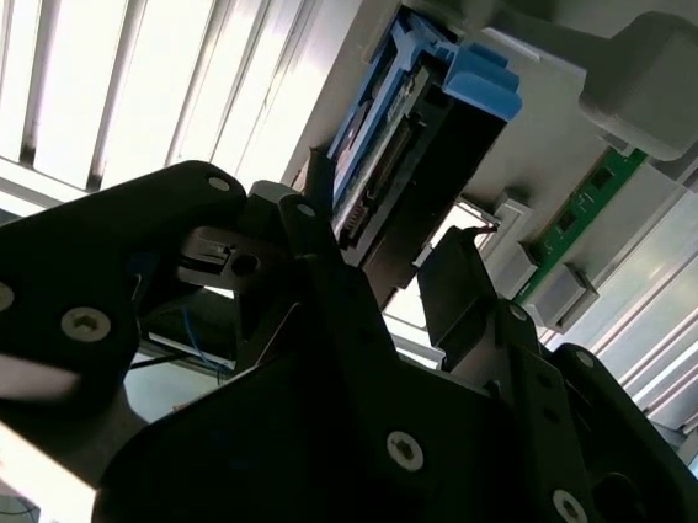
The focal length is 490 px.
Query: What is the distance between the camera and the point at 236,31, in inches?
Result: approx. 9.5 inches
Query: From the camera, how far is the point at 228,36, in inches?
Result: approx. 9.6 inches
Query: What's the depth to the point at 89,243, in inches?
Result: approx. 3.0 inches
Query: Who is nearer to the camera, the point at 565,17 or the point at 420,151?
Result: the point at 420,151
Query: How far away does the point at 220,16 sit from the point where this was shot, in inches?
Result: approx. 9.4 inches
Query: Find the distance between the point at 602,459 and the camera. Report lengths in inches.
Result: approx. 3.8 inches
